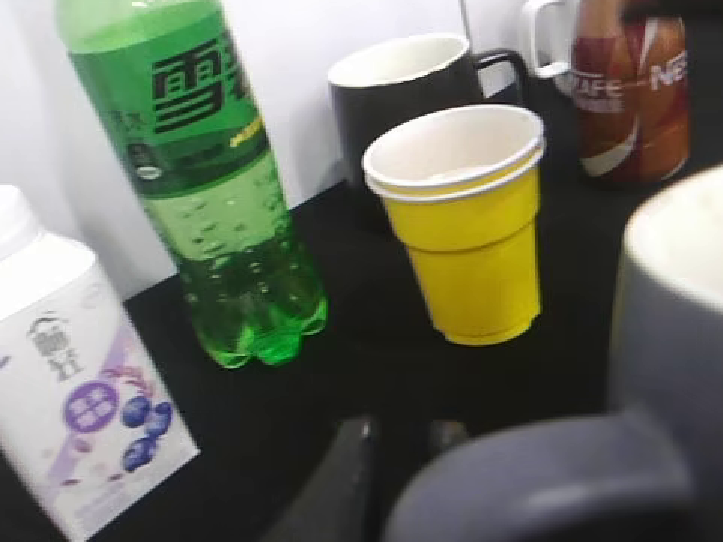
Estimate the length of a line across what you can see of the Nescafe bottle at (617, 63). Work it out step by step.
Physical size ≈ 5.6 cm
Edges: (573, 63), (687, 63)
Size in the image = 687 − 573 = 114 px
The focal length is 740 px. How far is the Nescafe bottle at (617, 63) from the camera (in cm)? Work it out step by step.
Distance = focal length × physical size ÷ size in the image = 740 × 5.6 ÷ 114 = 36.4 cm
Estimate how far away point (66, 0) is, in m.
0.259
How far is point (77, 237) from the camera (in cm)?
38.5
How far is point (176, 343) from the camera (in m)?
0.357
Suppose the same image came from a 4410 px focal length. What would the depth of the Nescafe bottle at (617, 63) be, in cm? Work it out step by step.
Distance = focal length × physical size ÷ size in the image = 4410 × 5.6 ÷ 114 = 216.6 cm
